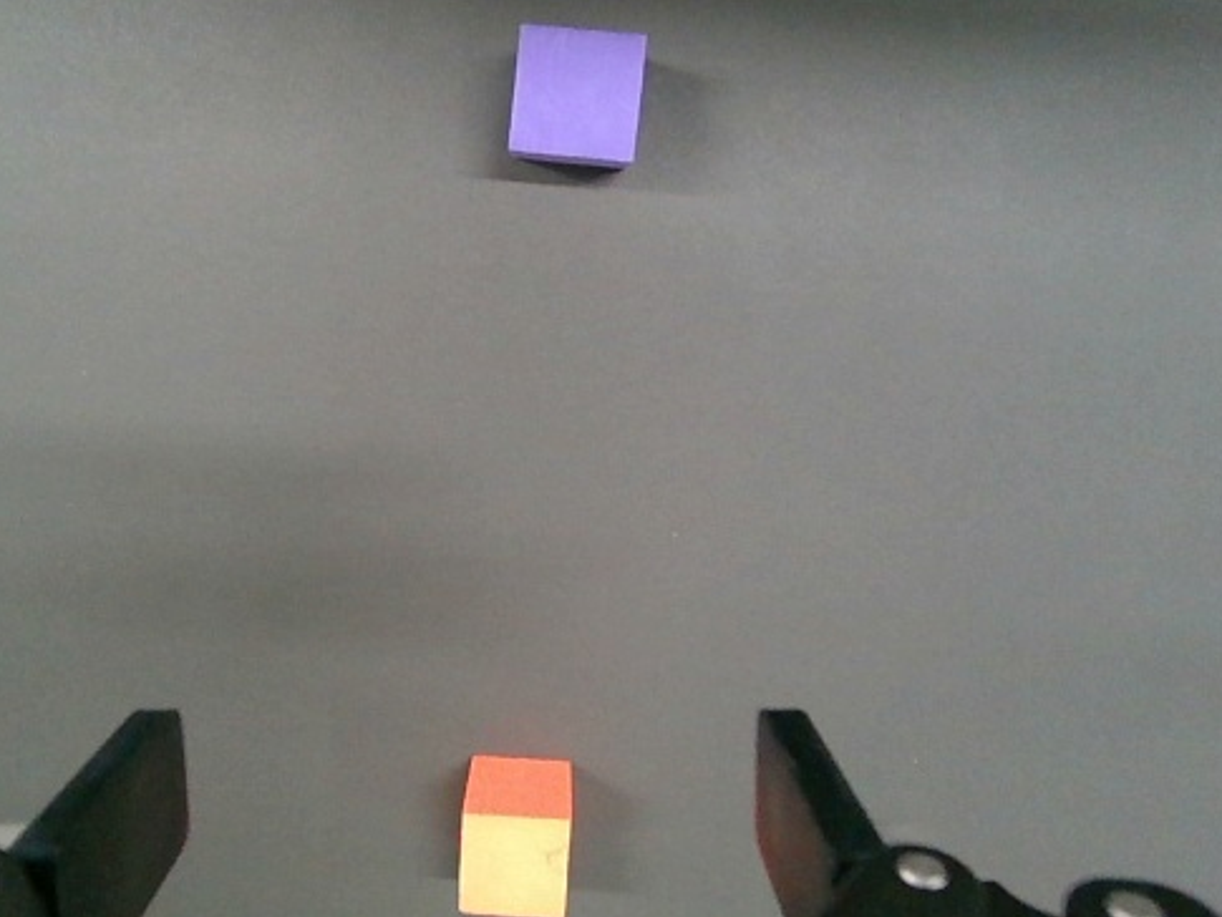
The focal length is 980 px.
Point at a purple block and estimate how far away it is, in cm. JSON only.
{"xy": [575, 94], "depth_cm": 46.7}
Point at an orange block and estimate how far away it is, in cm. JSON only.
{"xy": [515, 840], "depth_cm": 53.3}
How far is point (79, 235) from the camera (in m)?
0.549
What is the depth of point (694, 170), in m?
0.528
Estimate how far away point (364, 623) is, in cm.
58.1
